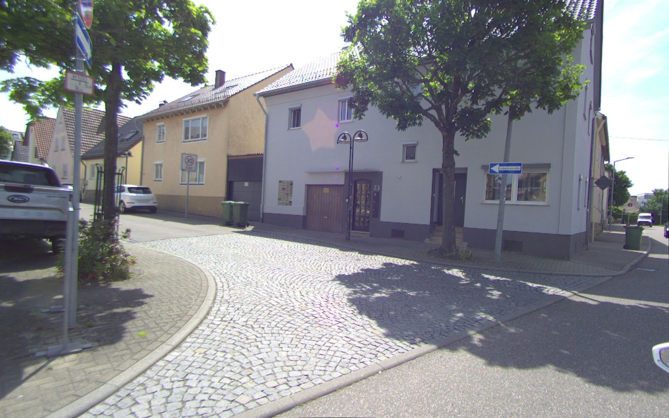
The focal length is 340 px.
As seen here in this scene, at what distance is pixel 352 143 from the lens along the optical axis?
48.4 feet

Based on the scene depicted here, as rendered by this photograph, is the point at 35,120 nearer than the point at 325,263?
No

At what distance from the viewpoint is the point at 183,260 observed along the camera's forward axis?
7.63 m

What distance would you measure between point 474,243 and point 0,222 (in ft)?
39.5

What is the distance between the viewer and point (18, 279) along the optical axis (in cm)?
505

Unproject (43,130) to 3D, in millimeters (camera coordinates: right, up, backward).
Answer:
(-36086, 9564, -42087)

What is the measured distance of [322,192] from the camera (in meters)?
15.8

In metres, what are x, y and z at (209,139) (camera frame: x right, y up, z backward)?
(-7.68, 4.14, -20.67)

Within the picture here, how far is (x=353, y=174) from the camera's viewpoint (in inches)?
578

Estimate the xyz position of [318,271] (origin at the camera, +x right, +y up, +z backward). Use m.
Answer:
(-0.39, -1.21, -7.15)

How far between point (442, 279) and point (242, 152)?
16625 mm

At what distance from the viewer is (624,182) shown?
183 ft

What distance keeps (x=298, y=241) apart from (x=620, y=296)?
26.3 feet

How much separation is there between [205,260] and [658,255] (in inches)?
631

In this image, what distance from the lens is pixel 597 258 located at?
34.6ft

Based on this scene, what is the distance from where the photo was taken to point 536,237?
10690mm

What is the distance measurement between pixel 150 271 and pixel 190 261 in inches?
50.8

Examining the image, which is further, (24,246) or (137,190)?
(137,190)

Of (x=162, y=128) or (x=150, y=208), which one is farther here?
(x=162, y=128)

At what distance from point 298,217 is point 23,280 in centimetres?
1170

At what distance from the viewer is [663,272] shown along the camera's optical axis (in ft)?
30.5

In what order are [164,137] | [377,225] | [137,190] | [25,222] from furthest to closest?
1. [164,137]
2. [137,190]
3. [377,225]
4. [25,222]

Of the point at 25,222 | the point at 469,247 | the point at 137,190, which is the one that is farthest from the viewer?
the point at 137,190
